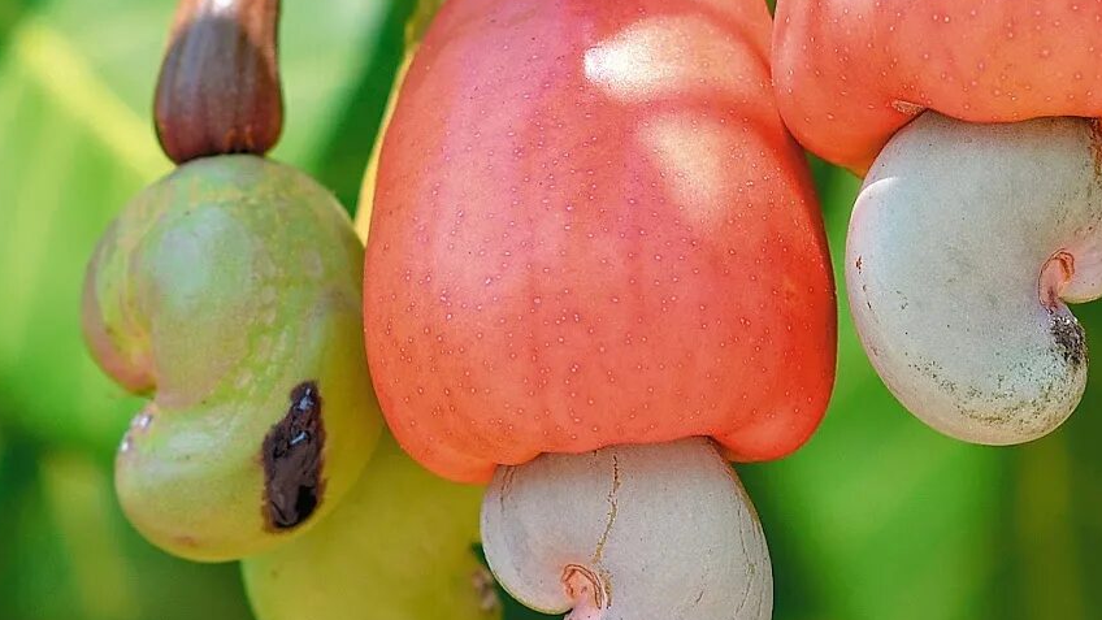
Please work out how wide the green cashew nut located at x=231, y=356 is.
A: 1.6cm
B: 5.8cm
C: 3.1cm
C: 3.1cm
What is the real-world size of the green cashew nut located at x=231, y=356 at its longest?
A: 10.0cm
B: 4.6cm
B: 4.6cm
Work out how far the green cashew nut located at x=231, y=356 is from the camera's viewpoint.
A: 37.6cm
B: 17.8cm
C: 79.3cm
D: 167.6cm
A: 37.6cm
